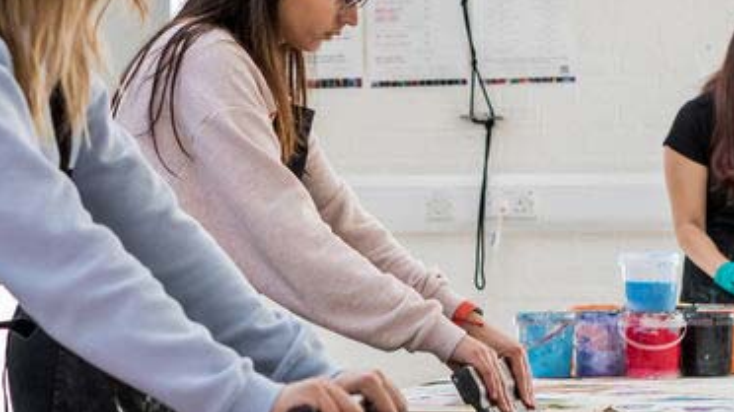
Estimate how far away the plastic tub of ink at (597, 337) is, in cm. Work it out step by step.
Edge pixels: (599, 305), (599, 377)
Real size ≈ 12.7 cm
Size in pixels = 377 - 305 = 72 px
Focal length ≈ 1930 px
Distance = focal length · real size / size in pixels = 1930 · 12.7 / 72 = 340.4 cm
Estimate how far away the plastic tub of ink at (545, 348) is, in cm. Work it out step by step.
Edge pixels: (545, 310), (545, 378)
Real size ≈ 12.3 cm
Size in pixels = 378 - 310 = 68 px
Distance = focal length · real size / size in pixels = 1930 · 12.3 / 68 = 349.1 cm
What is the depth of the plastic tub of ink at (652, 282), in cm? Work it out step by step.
Edge pixels: (649, 251), (649, 313)
Real size ≈ 11.5 cm
Size in pixels = 313 - 251 = 62 px
Distance = focal length · real size / size in pixels = 1930 · 11.5 / 62 = 358.0 cm
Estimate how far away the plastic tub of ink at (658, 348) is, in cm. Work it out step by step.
Edge pixels: (654, 312), (654, 378)
Real size ≈ 11.6 cm
Size in pixels = 378 - 312 = 66 px
Distance = focal length · real size / size in pixels = 1930 · 11.6 / 66 = 339.2 cm
